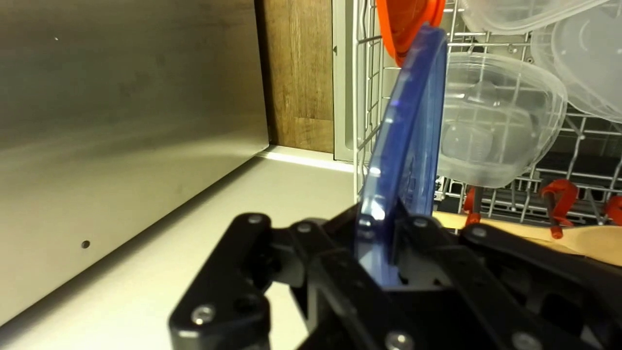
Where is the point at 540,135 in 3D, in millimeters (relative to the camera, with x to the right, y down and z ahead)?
(263, -46, 412)

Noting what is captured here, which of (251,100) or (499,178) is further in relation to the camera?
(251,100)

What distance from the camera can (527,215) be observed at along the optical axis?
1.636ft

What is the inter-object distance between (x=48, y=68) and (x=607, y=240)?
0.796m

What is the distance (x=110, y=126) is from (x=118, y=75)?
9.5 cm

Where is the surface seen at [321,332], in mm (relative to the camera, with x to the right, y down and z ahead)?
(2, 37, 83)

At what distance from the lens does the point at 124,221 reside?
0.709 metres

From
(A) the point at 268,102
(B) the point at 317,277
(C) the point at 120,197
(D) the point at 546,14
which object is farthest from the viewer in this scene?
(A) the point at 268,102

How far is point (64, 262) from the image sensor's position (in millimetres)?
612

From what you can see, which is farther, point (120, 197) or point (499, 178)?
point (120, 197)

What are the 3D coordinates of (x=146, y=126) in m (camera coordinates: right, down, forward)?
(-0.340, -0.101, 0.726)

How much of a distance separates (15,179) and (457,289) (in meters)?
0.643

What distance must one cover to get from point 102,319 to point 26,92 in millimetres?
381

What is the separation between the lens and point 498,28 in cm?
33.9

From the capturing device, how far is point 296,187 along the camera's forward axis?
3.316 feet

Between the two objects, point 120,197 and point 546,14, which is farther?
point 120,197

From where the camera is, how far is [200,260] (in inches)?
28.99

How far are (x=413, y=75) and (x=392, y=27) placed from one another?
0.709 feet

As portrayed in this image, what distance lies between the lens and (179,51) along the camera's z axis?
0.781m

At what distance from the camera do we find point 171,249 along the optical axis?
77.1 cm

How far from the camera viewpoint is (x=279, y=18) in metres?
1.087

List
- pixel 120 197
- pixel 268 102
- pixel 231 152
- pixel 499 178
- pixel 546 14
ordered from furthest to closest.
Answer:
pixel 268 102, pixel 231 152, pixel 120 197, pixel 499 178, pixel 546 14

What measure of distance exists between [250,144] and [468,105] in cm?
78.6
